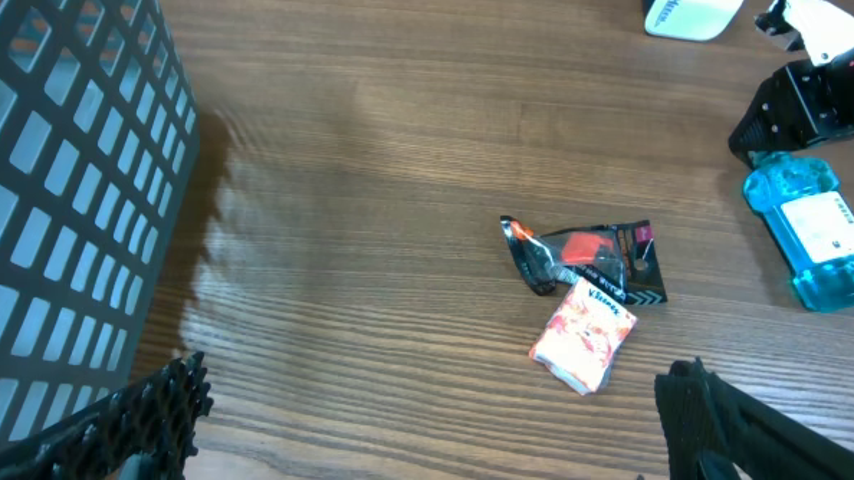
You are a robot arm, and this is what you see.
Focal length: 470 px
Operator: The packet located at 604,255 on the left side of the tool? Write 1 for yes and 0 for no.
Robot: 0
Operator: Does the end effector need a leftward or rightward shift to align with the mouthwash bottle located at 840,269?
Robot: right
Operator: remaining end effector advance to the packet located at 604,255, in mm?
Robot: 262 mm
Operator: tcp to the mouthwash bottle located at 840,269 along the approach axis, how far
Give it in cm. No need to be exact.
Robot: 26 cm
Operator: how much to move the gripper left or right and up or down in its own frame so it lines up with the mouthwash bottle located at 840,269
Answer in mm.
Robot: right 340 mm and down 131 mm
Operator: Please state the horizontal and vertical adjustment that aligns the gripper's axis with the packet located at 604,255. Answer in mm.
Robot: right 142 mm and down 120 mm
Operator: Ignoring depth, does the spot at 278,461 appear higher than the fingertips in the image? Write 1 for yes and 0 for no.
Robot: 0
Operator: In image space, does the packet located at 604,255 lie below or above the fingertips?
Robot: above
